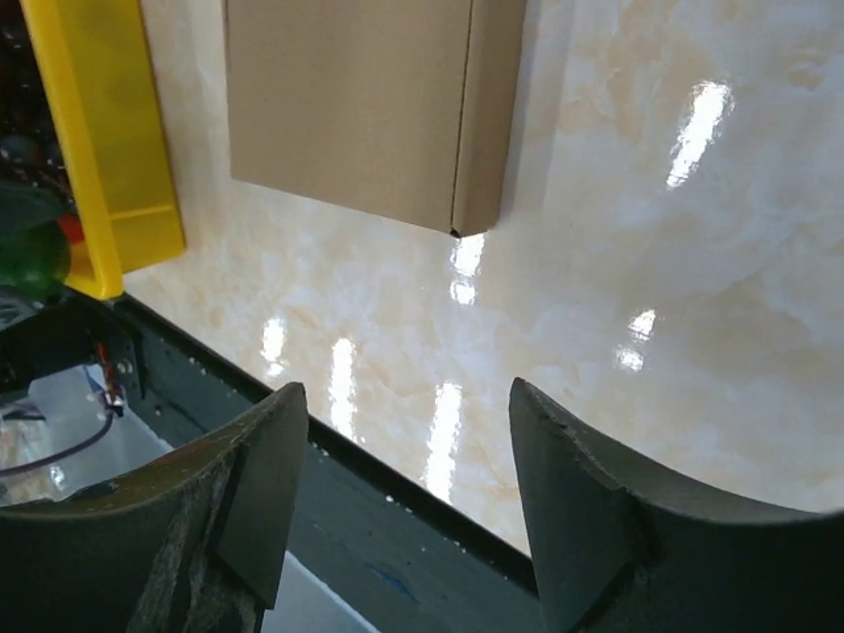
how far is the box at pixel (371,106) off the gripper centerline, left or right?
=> 0.014m left.
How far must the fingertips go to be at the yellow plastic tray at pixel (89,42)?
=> 0.268m.
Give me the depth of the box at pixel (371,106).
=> 0.183m.
